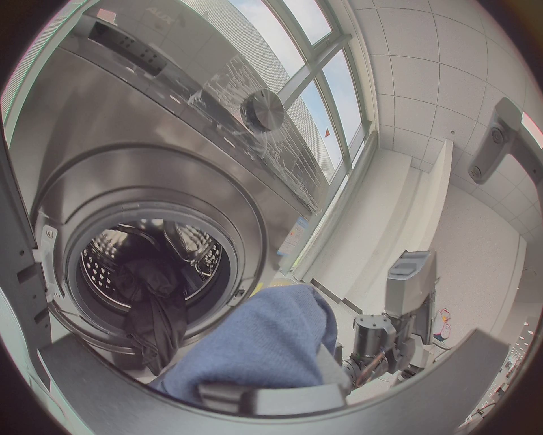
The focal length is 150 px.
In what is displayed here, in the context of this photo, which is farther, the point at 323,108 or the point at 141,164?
the point at 323,108

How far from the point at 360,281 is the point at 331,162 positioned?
1905 mm

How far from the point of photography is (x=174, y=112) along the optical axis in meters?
0.12

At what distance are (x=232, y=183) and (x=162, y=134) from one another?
111mm

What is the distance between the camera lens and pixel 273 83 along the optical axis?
2.963ft

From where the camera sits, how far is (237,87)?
5.52 inches

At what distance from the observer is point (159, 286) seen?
0.30 m

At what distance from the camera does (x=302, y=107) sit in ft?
3.61

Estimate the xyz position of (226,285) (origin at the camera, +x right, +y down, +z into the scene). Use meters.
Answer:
(-0.099, 0.152, 0.299)

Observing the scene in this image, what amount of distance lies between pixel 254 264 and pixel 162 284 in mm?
259

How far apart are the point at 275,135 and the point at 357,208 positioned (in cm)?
244.4

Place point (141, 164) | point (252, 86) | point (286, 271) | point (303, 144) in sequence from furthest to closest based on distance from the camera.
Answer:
point (286, 271), point (303, 144), point (252, 86), point (141, 164)

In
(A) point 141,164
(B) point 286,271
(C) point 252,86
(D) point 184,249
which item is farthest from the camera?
(B) point 286,271

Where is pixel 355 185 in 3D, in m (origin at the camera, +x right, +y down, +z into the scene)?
(1.330, -0.495, 2.096)

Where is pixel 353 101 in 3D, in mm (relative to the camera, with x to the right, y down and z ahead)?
(1144, -1601, 1524)

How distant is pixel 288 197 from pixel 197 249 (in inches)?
17.88

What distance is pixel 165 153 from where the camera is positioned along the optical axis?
135 millimetres

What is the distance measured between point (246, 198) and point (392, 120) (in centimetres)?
272.0

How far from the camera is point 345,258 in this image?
6.936 feet

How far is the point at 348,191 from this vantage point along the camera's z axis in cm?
206.6

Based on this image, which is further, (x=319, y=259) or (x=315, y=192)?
(x=319, y=259)

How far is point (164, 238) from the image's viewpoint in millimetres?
424

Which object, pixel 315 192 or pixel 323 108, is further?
pixel 323 108
